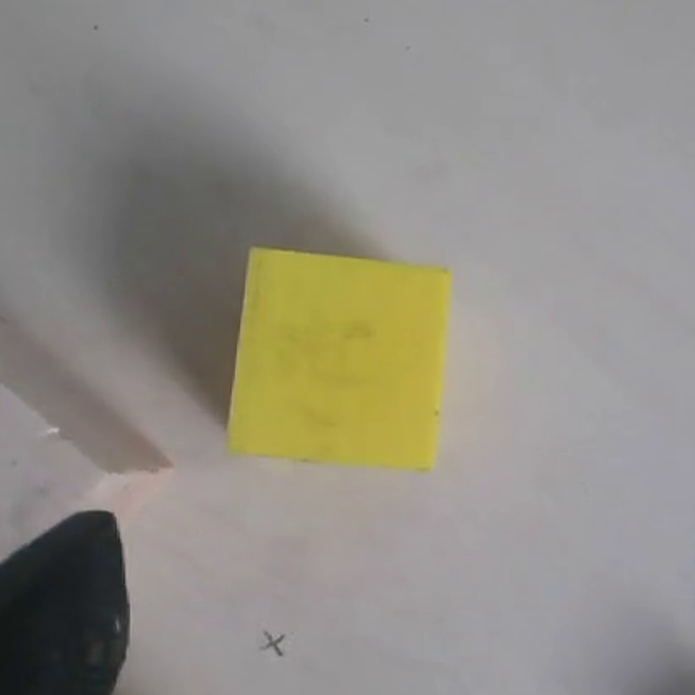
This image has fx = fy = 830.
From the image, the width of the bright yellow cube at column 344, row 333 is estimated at 5.7 centimetres.
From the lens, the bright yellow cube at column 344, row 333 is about 23.0 centimetres away.
